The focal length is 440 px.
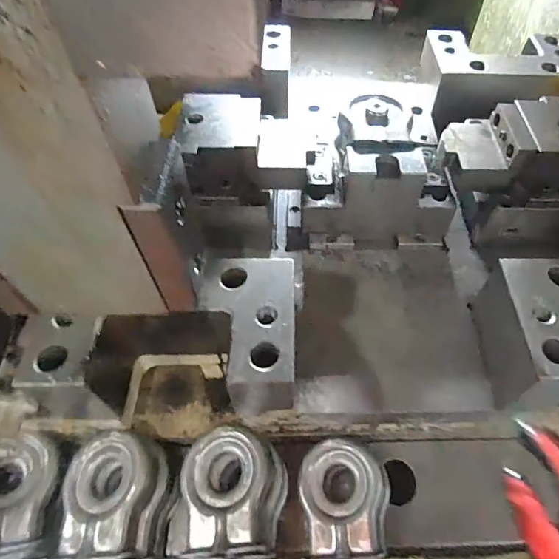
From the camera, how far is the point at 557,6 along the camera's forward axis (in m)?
0.840

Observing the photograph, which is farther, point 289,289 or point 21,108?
point 289,289

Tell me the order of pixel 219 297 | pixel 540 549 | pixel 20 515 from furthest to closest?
pixel 20 515
pixel 219 297
pixel 540 549

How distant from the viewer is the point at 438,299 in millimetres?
544

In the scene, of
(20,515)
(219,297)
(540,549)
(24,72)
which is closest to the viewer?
(24,72)

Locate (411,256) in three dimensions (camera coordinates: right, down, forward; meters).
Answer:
(0.179, -0.031, 0.577)

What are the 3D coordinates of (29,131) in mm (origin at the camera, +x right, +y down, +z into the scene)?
(-92, -55, 164)

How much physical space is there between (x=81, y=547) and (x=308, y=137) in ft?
1.677

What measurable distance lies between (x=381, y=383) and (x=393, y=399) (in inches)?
0.80

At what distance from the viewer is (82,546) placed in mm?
470

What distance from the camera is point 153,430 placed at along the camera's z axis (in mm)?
565

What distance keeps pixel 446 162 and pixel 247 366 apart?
14.37 inches

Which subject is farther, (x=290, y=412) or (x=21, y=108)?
(x=290, y=412)

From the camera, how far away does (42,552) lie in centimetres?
50.5

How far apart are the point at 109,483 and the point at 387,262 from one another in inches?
16.42

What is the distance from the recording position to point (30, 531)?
0.494 m

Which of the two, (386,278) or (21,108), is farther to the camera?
(386,278)

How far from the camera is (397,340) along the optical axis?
514 millimetres

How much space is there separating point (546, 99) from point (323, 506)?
22.88 inches

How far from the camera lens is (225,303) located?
1.422ft

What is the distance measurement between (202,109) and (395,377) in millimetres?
389

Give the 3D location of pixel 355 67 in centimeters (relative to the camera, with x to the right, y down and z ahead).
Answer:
(26.9, -75.4, 147.6)

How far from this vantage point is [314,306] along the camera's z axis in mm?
540
